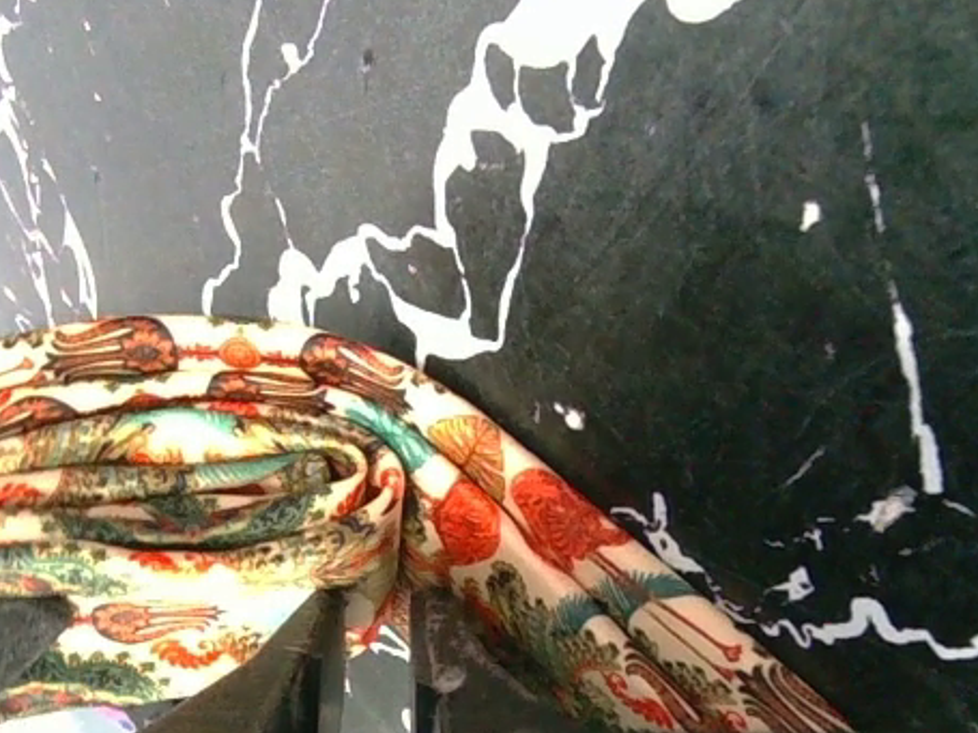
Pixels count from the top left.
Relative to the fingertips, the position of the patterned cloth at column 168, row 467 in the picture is higher.
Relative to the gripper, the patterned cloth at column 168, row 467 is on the left.
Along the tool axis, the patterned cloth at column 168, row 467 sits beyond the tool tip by 6 millimeters.
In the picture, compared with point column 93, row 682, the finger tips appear higher.
